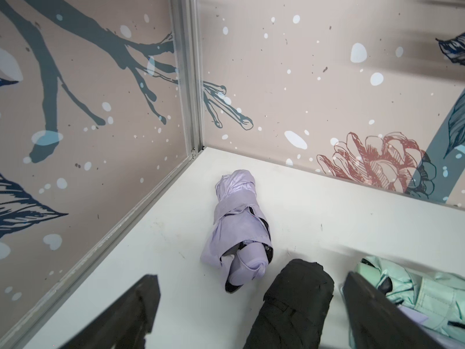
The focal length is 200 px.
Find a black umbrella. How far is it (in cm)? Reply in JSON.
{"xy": [293, 304], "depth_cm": 20.9}
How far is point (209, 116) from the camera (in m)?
0.53
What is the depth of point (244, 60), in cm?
43.8
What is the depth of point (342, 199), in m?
0.41
